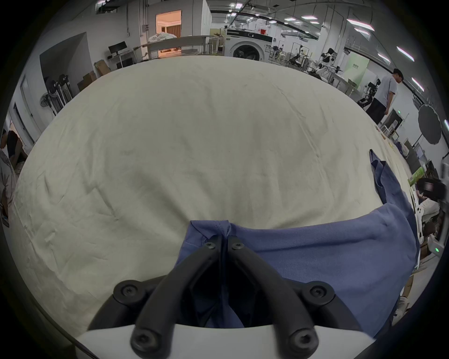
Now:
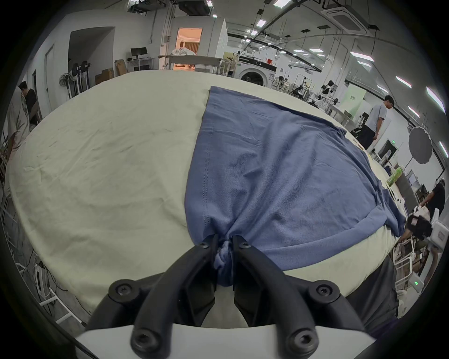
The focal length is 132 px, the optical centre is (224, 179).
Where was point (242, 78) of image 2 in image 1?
[234, 53]
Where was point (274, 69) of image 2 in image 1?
[270, 39]
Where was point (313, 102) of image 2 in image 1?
[314, 71]
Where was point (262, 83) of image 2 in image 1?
[257, 57]
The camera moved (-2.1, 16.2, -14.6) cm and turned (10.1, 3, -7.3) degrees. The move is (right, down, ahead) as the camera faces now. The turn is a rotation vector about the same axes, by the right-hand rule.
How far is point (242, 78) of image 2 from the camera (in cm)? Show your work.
Match in image 1: (234, 53)
Lens distortion: too large to triangulate
Estimated depth ≈ 160.9 cm
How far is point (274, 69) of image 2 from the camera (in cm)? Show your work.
Match in image 1: (270, 39)
Lens distortion: too large to triangulate
Estimated depth ≈ 142.5 cm
